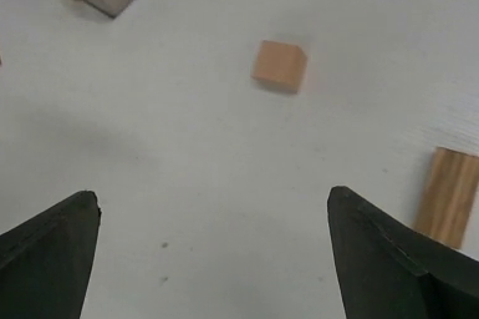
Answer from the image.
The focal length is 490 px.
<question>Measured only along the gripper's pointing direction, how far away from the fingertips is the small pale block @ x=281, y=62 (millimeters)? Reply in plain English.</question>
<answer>For the fingertips to be even with the small pale block @ x=281, y=62, the arm must advance 191 mm.</answer>
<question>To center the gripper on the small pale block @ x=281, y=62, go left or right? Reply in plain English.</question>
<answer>Measured against the claw, the small pale block @ x=281, y=62 lies right.</answer>
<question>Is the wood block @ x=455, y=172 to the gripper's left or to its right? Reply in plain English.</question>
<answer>Compared with the jaws, the wood block @ x=455, y=172 is off to the right.</answer>
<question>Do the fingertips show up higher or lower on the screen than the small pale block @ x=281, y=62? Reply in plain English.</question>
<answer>The fingertips are lower in the picture.</answer>
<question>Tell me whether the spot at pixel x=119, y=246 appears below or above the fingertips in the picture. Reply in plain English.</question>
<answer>In the picture, the spot at pixel x=119, y=246 is below the fingertips.</answer>
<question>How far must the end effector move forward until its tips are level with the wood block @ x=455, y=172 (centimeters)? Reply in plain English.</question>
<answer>Projected onto the approach axis, the distance from the fingertips to the wood block @ x=455, y=172 comes to 9.9 cm.</answer>
